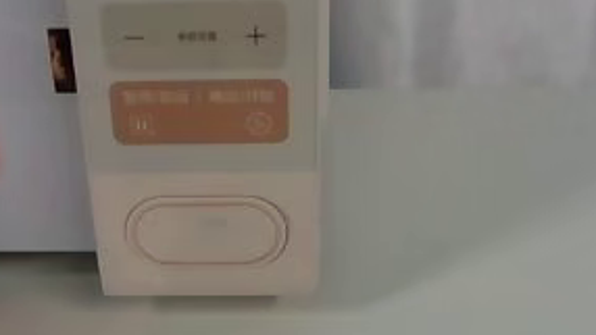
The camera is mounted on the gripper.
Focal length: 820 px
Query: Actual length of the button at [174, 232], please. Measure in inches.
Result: 2.2
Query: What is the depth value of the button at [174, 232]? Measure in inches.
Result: 11.6
